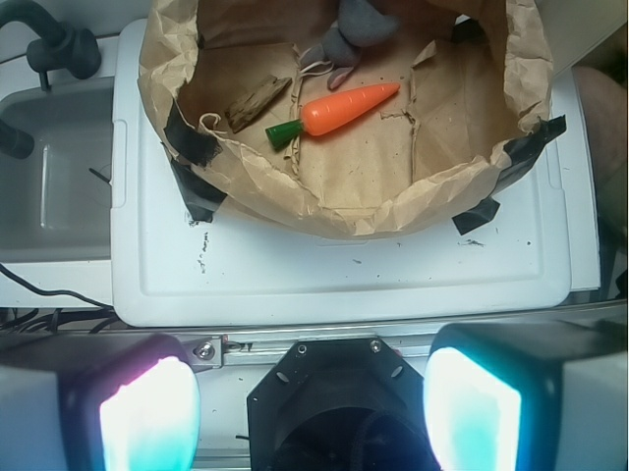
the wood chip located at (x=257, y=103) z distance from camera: 28.2 centimetres
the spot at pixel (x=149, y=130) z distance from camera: 29.9 centimetres
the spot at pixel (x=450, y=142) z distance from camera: 28.9 centimetres
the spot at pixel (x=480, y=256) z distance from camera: 28.2 centimetres
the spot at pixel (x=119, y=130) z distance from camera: 30.0 centimetres
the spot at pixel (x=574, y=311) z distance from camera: 27.6 centimetres
